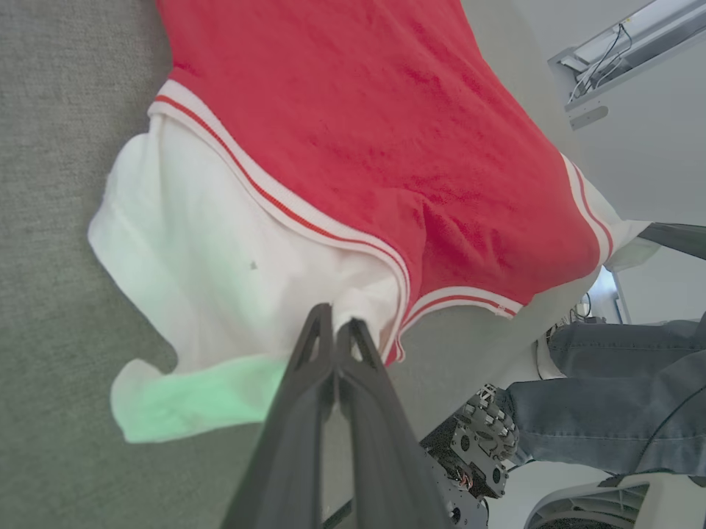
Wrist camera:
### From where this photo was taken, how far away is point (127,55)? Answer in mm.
150 millimeters

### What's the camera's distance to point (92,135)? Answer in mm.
139 millimeters

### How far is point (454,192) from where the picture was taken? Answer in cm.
25 centimeters

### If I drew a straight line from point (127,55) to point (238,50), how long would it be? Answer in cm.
5 centimeters

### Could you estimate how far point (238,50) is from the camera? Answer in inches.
7 inches

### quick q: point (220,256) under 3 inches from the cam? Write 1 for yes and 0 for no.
0

